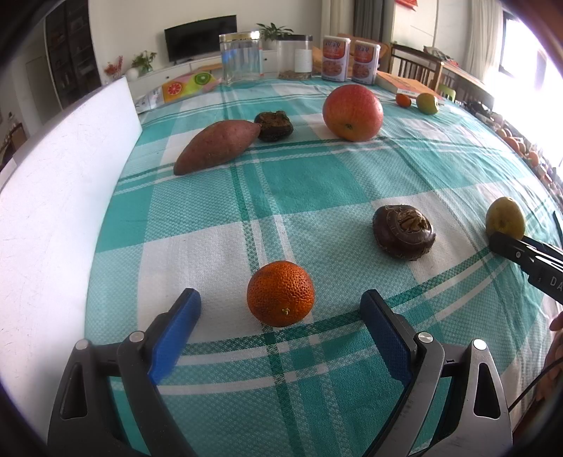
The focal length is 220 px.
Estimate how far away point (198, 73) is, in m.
0.334
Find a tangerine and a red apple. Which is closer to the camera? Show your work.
Tangerine: pixel (280, 292), depth ≈ 8.8 cm
Red apple: pixel (352, 113), depth ≈ 18.1 cm
Depths: 8.8 < 18.1
Answer: tangerine
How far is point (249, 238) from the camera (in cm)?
13.9
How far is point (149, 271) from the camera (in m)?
0.123
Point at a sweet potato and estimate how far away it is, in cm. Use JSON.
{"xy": [223, 140], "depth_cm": 17.1}
